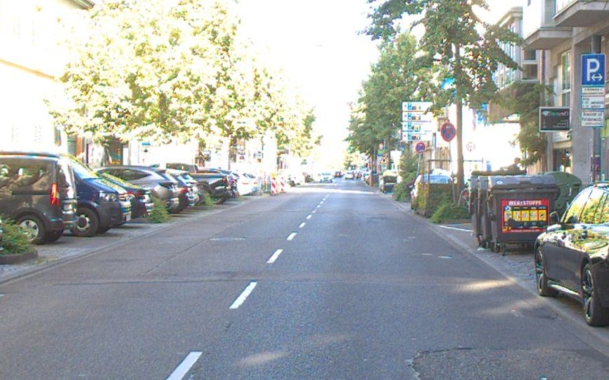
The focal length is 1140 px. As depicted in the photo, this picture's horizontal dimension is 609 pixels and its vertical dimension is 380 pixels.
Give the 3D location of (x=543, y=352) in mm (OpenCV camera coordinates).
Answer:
(2124, 1382, 10003)

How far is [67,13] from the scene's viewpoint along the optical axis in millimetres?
50366

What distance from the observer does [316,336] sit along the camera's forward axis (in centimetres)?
1084

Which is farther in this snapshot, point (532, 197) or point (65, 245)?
point (65, 245)

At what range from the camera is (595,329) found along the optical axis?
11.6 metres

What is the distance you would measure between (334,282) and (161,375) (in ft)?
23.9

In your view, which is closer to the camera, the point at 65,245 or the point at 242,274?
the point at 242,274

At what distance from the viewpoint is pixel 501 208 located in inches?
832

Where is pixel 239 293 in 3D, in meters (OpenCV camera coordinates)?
(-0.83, 1.27, 14.59)

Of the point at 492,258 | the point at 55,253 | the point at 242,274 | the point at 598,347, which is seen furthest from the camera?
the point at 55,253

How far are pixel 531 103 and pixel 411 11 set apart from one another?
352 inches

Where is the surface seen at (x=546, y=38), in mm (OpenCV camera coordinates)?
(8061, -4837, 37456)

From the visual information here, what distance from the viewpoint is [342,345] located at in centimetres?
1034

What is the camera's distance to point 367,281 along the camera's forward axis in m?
16.3

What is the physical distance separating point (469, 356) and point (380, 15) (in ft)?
87.5

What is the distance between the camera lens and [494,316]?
12.7 meters

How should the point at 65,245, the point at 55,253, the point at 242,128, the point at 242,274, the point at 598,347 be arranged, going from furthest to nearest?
the point at 242,128
the point at 65,245
the point at 55,253
the point at 242,274
the point at 598,347

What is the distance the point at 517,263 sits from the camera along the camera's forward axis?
19443mm

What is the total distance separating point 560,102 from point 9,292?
28.1 m

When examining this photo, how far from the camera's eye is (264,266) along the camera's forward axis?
1825 centimetres

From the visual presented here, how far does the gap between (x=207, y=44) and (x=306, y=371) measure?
3738 cm

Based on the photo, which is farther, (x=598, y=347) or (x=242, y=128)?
(x=242, y=128)

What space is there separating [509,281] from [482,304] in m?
3.30
